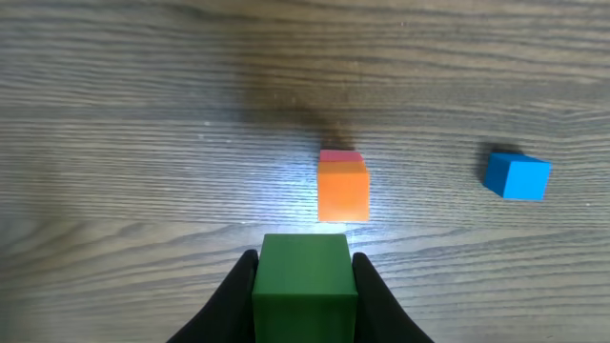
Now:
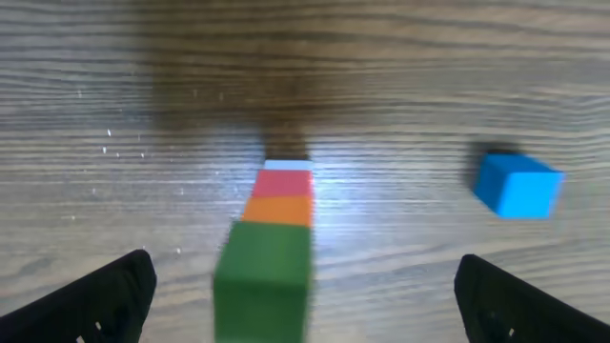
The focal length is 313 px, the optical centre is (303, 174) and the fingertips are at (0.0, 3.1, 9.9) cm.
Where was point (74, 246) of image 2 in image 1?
[163, 213]
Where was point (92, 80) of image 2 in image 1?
[203, 85]
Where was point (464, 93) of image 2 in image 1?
[473, 104]
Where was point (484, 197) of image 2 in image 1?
[492, 187]
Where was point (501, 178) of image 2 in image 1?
[504, 168]
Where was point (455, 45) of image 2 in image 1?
[465, 68]
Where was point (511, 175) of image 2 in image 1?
[511, 163]
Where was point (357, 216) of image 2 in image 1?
[389, 200]
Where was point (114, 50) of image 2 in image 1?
[223, 64]
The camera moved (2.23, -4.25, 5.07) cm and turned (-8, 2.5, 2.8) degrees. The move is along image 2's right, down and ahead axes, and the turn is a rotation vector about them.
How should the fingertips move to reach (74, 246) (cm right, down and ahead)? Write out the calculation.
Same point in image 1: (163, 213)
Lens distortion: small
With the camera's turn undone = (163, 213) rotated by (8, -2.5, -2.8) degrees = (149, 177)
Parallax in x = 149 - 74 = 75 px
Pixels from centre = 149 - 303 = -154 px
Depth = (focal length * move right - pixels from centre * move ahead) / parallax = (313 * 2.23 - (-154) * 5.07) / 75 = (697.99 - (-780.78)) / 75 = 1478.77 / 75 = 19.7 cm
Right of the camera ~ -14.6 cm
Down from the camera ~ 4.6 cm
Offset = (right, down, depth) - fingertips = (-14.6, 4.6, 19.7) - (0.0, 3.1, 9.9) = (-14.6, 1.5, 9.8) cm
Would the fingertips close on that exact spot? no
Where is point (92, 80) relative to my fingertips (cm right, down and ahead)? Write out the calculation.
Same point in image 1: (203, 85)
Lens distortion: small
With the camera's turn undone = (203, 85) rotated by (8, -2.5, -2.8) degrees = (176, 39)
Parallax in x = 176 - 92 = 84 px
Pixels from centre = 176 - 303 = -127 px
Depth = (focal length * move right - pixels from centre * move ahead) / parallax = (313 * 2.23 - (-127) * 5.07) / 84 = (697.99 - (-643.89)) / 84 = 1341.88 / 84 = 16.0 cm
Right of the camera = (x - centre x) * depth / focal length = (92 - 303) * 16.0 / 313 = -10.8 cm
Down from the camera = (y - centre y) * depth / focal length = (80 - 174) * 16.0 / 313 = -4.8 cm
Offset = (right, down, depth) - fingertips = (-10.8, -4.8, 16.0) - (0.0, 3.1, 9.9) = (-10.8, -7.9, 6.1) cm
Would the fingertips close on that exact spot? no
